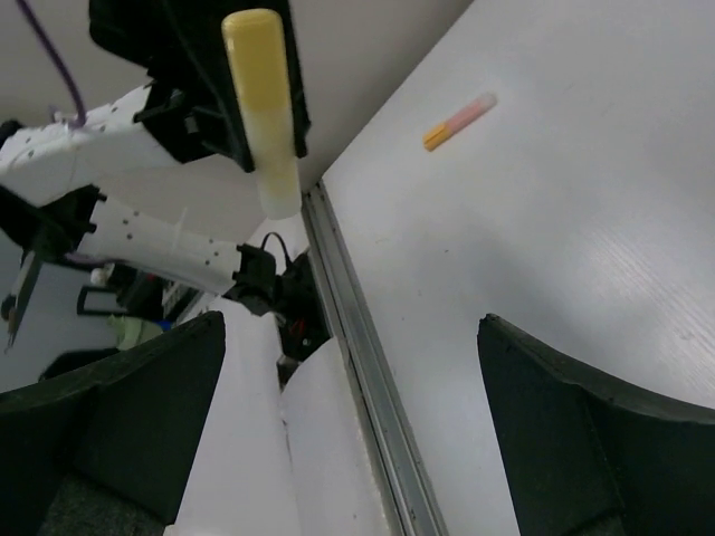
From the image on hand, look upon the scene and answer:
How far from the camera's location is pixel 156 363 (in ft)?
0.335

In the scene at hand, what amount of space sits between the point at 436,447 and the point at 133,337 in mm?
827

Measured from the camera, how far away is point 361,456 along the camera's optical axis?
1.731 feet

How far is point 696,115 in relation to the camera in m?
0.396

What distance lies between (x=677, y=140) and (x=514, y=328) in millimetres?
391

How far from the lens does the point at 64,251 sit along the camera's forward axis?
49.9 cm

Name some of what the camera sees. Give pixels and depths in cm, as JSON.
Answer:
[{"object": "orange marker", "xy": [458, 122], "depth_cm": 61.9}]

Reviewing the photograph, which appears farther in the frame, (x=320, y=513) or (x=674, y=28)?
(x=320, y=513)

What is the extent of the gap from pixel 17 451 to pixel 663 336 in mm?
412

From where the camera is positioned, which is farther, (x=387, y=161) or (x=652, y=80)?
(x=387, y=161)

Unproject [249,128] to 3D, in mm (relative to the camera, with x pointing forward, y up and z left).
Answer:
(215, 67, 58)

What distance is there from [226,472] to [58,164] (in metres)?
0.551

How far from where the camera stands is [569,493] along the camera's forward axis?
81mm

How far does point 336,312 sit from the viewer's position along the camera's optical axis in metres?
0.674

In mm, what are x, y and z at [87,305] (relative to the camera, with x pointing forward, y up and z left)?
(2017, -188, 1298)

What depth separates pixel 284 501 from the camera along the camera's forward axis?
60.4 cm

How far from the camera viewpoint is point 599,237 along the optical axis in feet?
1.379

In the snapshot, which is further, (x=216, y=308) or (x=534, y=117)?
(x=216, y=308)
